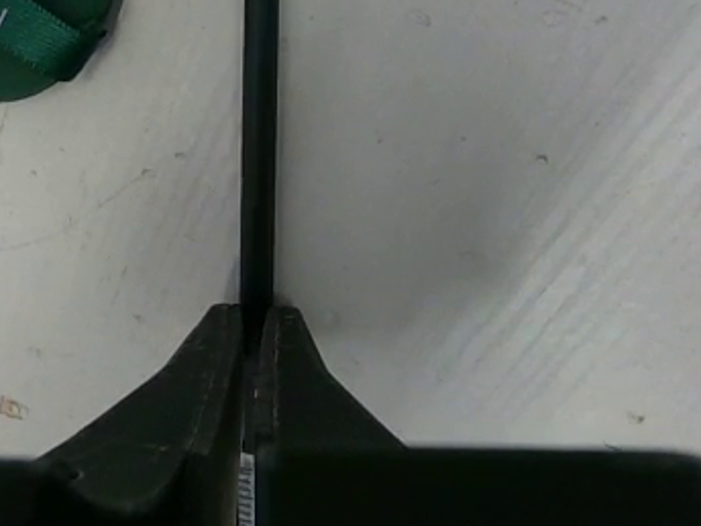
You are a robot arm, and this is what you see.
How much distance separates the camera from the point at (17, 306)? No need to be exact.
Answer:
0.16 meters
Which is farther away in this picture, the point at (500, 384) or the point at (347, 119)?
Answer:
The point at (500, 384)
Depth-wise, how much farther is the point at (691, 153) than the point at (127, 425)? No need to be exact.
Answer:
0.04 meters
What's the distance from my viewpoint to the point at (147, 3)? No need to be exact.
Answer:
0.12 meters
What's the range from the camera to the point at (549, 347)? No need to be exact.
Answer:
0.15 meters
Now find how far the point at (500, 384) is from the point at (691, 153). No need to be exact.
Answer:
0.05 meters
